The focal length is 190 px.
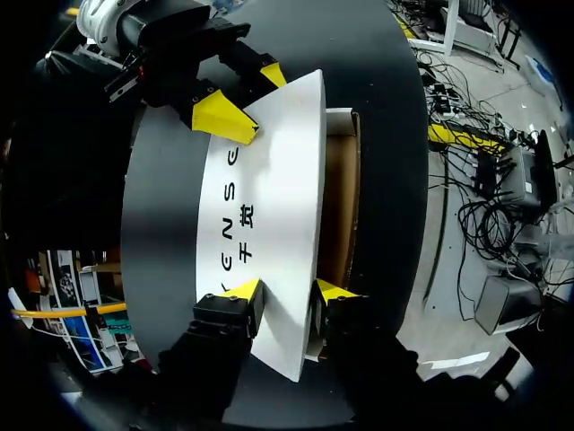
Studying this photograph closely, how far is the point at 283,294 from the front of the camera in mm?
94

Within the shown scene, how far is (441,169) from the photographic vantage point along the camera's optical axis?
2.159 ft

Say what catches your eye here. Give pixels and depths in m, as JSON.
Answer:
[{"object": "white lid", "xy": [277, 206], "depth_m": 0.100}]

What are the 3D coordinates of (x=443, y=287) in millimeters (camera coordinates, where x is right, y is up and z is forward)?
(678, -336, 570)

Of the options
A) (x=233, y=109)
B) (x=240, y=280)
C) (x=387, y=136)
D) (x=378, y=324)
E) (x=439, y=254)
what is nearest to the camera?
(x=378, y=324)

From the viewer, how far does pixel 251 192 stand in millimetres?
113

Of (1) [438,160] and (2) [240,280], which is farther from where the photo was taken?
(1) [438,160]

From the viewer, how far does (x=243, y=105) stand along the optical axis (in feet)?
0.702

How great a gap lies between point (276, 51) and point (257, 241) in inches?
10.55

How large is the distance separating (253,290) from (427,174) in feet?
0.527

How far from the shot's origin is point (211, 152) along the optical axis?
156 millimetres

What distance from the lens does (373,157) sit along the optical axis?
14.9 cm

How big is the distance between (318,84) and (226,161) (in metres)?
0.086

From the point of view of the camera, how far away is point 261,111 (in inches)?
4.59

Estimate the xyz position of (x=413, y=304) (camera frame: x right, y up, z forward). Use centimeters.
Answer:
(61.0, -45.7, 69.1)

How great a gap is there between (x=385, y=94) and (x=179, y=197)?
11.80 inches

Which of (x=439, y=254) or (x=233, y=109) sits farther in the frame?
(x=439, y=254)

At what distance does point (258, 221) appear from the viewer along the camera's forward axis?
0.108m
